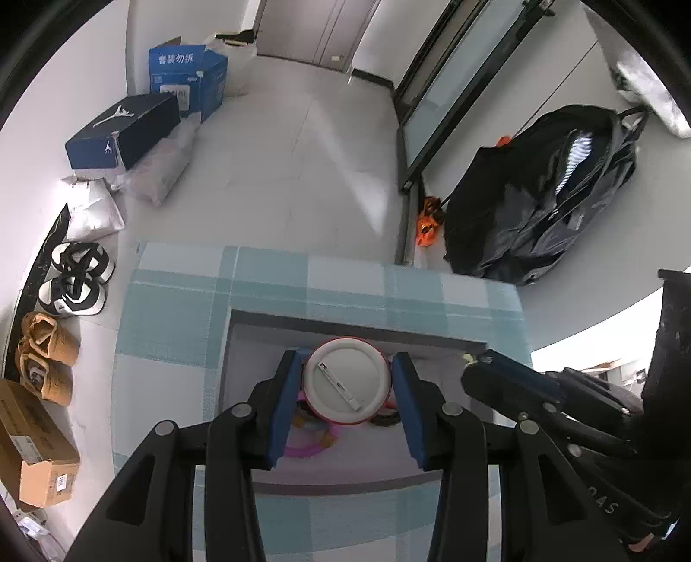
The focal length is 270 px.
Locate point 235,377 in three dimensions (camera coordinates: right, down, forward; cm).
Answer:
(-7.5, 5.6, 16.4)

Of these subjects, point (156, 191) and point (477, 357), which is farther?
point (156, 191)

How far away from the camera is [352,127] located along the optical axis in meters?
1.16

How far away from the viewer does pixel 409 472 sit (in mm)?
178

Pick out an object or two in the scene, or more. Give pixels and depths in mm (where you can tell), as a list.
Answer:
- cardboard box (30, 445)
- black bag (539, 207): 318 mm
- pink ring (304, 450)
- round white pin badge (345, 378): 118 mm
- teal checked cloth (181, 320): 170 mm
- grey tray (345, 486): 120 mm

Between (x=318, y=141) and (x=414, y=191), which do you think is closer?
(x=414, y=191)

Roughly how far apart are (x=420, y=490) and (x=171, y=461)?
0.21 m

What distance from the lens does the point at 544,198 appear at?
0.908ft

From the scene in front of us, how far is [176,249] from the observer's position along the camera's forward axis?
0.19 m

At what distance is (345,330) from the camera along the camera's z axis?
0.518 feet

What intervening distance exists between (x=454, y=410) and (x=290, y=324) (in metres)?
0.10

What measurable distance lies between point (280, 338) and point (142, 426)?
12.4 cm

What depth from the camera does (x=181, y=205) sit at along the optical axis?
666mm

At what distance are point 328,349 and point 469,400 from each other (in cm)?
13.2

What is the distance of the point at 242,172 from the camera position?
0.80 meters

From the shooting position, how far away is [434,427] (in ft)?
0.23

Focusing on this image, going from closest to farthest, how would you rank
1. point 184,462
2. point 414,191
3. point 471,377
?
1. point 184,462
2. point 471,377
3. point 414,191

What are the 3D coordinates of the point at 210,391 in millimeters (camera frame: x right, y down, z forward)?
(-93, 67, 158)
